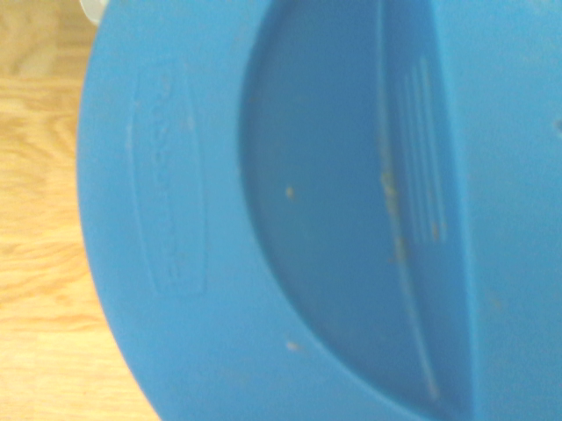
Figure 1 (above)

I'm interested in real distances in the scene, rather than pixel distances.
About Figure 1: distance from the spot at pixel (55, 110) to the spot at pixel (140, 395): 17 centimetres
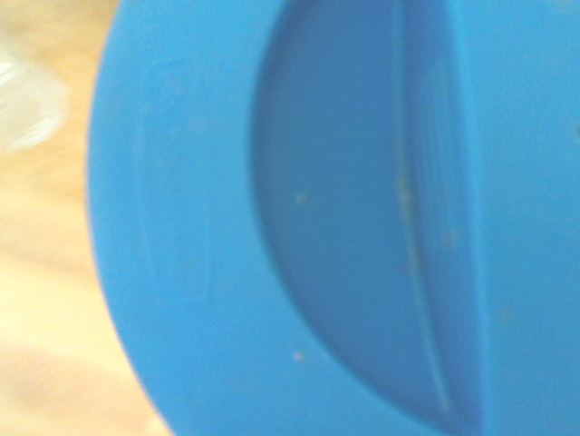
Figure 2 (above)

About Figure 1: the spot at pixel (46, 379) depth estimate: 30 centimetres
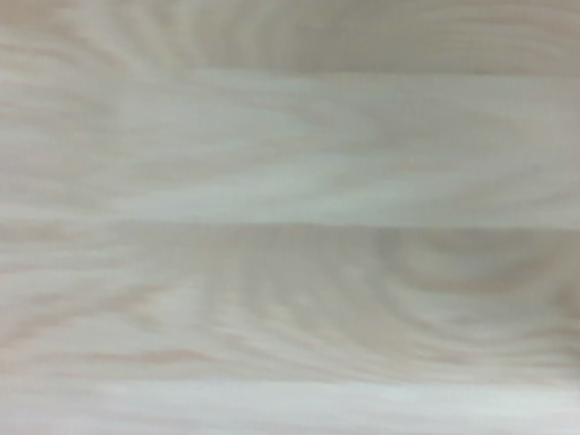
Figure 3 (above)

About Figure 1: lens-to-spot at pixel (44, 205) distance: 31 centimetres
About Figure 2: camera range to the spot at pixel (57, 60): 43 centimetres
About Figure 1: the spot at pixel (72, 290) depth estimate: 31 centimetres
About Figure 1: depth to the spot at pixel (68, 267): 31 centimetres
